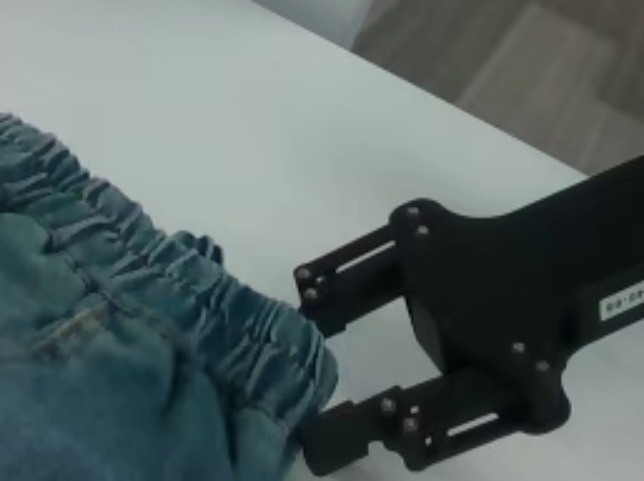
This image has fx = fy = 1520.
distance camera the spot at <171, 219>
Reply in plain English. In camera coordinates, the spot at <171, 219> has a depth of 56.0 centimeters.
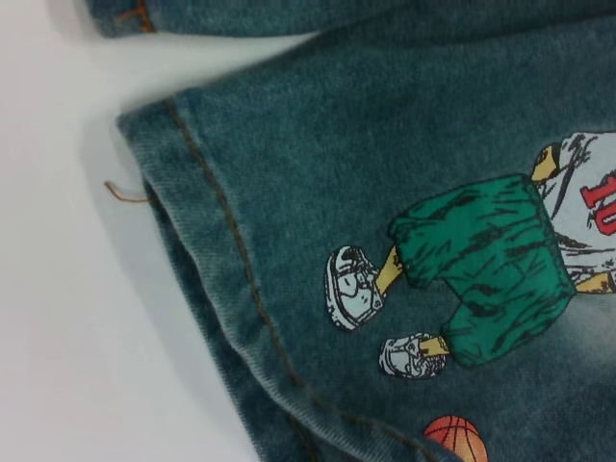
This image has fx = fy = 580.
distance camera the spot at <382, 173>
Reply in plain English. In camera coordinates, the spot at <382, 173> has a depth of 18.9 centimeters.
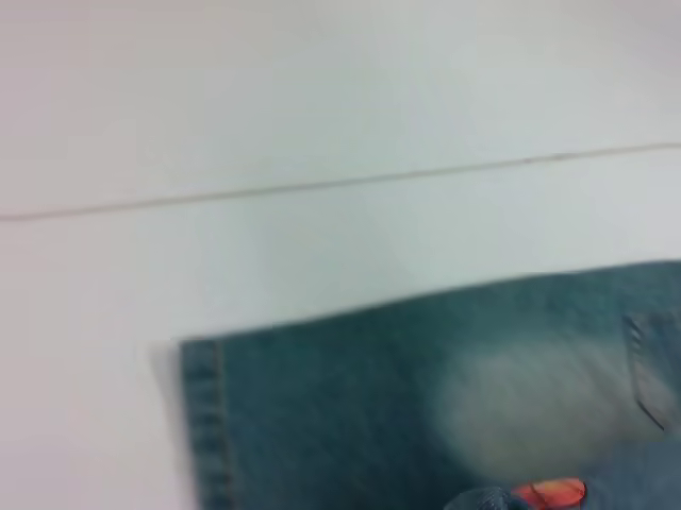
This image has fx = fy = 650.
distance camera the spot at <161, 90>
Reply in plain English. In camera coordinates, the spot at <161, 90> has a depth of 41.5 centimeters.
